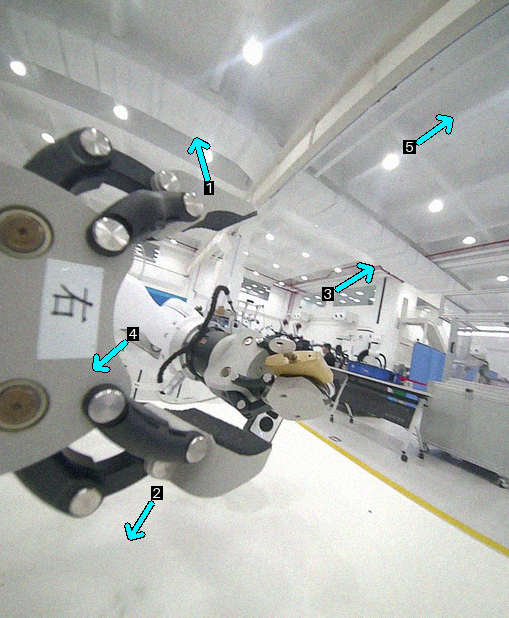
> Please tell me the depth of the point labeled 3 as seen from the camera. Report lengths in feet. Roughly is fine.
21 ft.
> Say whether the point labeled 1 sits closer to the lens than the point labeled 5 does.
No.
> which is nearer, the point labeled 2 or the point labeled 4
The point labeled 4.
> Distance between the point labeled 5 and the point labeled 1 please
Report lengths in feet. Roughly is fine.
13 ft.
